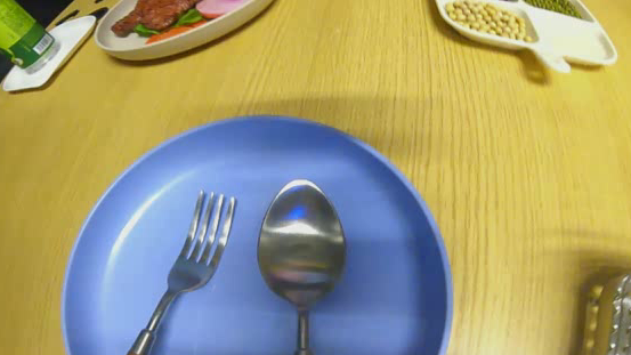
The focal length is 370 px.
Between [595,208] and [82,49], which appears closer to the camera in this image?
[595,208]

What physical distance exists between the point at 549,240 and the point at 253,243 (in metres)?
0.160

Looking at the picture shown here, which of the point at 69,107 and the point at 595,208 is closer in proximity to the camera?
the point at 595,208

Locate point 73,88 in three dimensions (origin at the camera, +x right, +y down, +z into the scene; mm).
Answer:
(-250, -121, 327)

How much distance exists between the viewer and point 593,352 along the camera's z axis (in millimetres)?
126

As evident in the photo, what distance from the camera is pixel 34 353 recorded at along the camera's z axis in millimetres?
179

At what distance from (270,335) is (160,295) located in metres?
0.069

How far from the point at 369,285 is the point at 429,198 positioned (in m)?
0.064

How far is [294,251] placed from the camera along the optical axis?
168mm

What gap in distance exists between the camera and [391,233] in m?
0.181

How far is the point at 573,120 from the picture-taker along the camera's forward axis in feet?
0.688

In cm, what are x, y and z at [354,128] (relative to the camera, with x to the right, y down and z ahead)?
(2.4, -3.5, 22.9)

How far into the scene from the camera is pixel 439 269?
0.507ft

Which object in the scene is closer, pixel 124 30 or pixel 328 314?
pixel 328 314

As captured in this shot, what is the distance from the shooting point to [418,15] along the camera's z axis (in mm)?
291

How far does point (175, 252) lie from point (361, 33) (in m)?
0.233

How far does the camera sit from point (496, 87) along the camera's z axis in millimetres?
233
